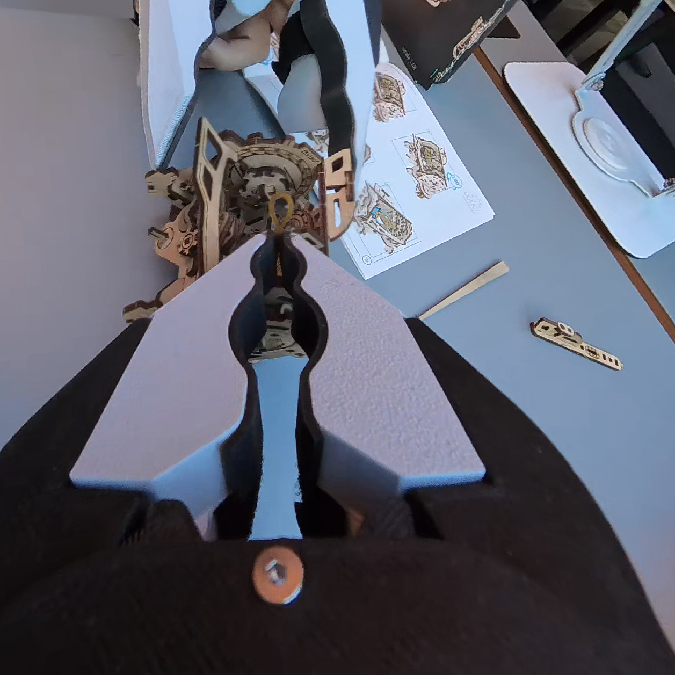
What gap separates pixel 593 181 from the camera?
0.421 meters

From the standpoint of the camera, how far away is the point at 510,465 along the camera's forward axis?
0.074 meters

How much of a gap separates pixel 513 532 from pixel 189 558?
0.042 m

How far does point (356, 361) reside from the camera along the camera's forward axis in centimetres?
8.7

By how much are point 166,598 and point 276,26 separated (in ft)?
0.800

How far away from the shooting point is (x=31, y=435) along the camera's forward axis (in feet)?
0.224

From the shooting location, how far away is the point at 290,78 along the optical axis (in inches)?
7.94

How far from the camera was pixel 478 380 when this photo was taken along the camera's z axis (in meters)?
0.086

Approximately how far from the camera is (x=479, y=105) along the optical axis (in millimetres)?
376

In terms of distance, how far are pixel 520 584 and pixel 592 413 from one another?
0.969 feet

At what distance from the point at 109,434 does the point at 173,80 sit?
11.5cm

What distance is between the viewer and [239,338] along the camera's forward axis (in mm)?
95

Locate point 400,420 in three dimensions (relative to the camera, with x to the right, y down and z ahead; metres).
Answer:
(0.010, 0.013, 0.078)

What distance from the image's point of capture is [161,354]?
0.277 ft

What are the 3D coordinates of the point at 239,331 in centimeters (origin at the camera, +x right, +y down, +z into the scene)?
(-2.2, -0.2, 9.6)

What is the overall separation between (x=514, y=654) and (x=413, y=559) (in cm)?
1.2

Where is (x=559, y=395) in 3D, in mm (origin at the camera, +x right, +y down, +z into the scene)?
(139, 33, 305)
